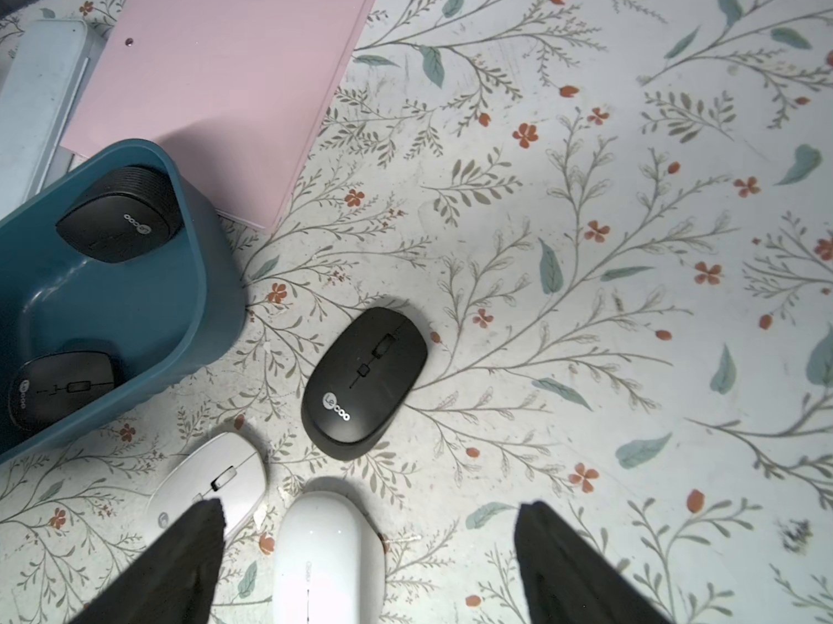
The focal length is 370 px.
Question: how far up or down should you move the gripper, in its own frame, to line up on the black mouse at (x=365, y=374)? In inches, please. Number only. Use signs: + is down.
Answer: 2.0

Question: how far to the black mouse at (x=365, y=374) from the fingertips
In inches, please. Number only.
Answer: 5.4

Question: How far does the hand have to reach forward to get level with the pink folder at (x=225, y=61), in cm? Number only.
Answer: 32.2

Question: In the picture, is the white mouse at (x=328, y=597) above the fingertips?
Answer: no

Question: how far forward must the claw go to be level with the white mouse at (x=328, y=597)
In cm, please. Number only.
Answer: 5.9

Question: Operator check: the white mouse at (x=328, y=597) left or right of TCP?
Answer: left

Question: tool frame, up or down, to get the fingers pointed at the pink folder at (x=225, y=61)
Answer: up

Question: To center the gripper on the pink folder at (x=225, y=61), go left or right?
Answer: left

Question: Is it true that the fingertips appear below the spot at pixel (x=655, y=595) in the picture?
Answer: no

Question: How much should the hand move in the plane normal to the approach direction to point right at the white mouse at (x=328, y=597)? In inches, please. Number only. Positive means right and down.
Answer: [-1.0, 5.7]

